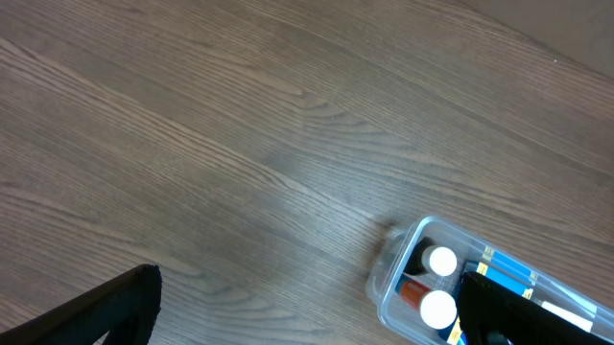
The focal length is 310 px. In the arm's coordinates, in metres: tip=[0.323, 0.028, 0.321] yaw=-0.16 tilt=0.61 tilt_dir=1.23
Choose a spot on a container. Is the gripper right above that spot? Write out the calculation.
Container: at (432, 223)
Spot straight below the gripper: (276, 232)
Gap right in the image: about 0.170 m
Gap up in the image: about 0.014 m
Image right, in the arm's axes = (cos(yaw), sin(yaw)) = (cos(-0.16), sin(-0.16)) = (0.987, -0.159)
Image up, in the arm's axes = (-sin(yaw), cos(yaw)) = (0.159, 0.987)
Move = gap right * image right + gap up * image up = 0.170 * (0.987, -0.159) + 0.014 * (0.159, 0.987) = (0.170, -0.013) m
Goal = tip + move = (0.323, 0.028) + (0.170, -0.013) = (0.493, 0.015) m
Length of the move = sqrt(0.170^2 + (-0.013)^2) = 0.170 m
Lined up (within 0.02 m)? 0.170 >= 0.02, so no
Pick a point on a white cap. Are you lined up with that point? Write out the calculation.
White cap: at (437, 305)
Spot straight below the gripper: (276, 232)
Gap right in the image: about 0.148 m
Gap up in the image: about -0.060 m
Image right, in the arm's axes = (cos(yaw), sin(yaw)) = (cos(-0.16), sin(-0.16)) = (0.987, -0.159)
Image up, in the arm's axes = (-sin(yaw), cos(yaw)) = (0.159, 0.987)
Move = gap right * image right + gap up * image up = 0.148 * (0.987, -0.159) + (-0.060) * (0.159, 0.987) = (0.137, -0.083) m
Goal = tip + move = (0.323, 0.028) + (0.137, -0.083) = (0.460, -0.055) m
Length of the move = sqrt(0.137^2 + (-0.083)^2) = 0.160 m
Lined up (within 0.02 m)? 0.160 >= 0.02, so no
